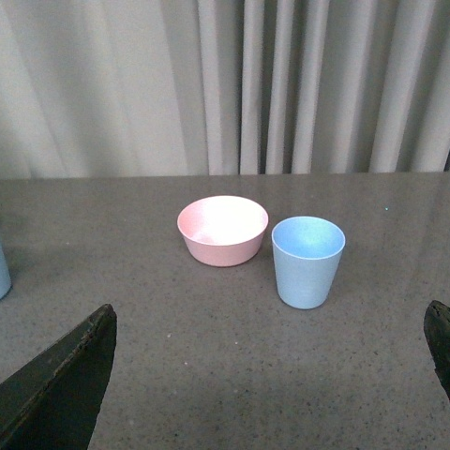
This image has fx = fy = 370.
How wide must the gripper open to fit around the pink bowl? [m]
0.112 m, roughly.
